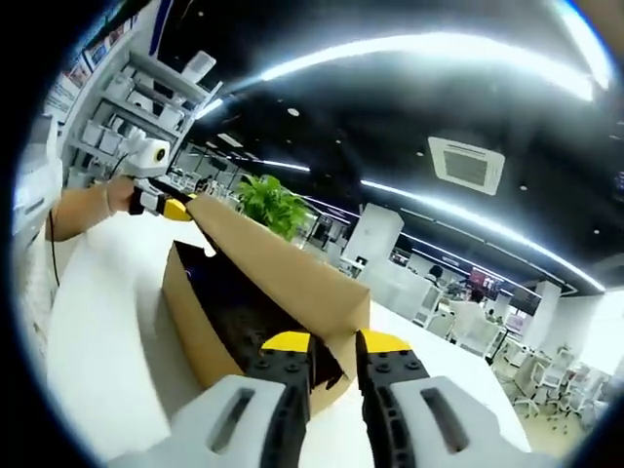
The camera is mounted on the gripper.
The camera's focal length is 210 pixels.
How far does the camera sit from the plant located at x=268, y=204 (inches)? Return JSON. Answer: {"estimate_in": 32}
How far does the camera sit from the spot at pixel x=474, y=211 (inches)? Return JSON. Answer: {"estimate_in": 121}
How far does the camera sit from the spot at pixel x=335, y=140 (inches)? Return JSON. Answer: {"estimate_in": 135}
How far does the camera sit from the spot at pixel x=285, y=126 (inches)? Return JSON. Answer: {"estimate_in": 142}
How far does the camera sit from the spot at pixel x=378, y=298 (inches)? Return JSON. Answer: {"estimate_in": 47}
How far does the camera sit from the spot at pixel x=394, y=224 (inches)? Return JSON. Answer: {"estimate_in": 215}
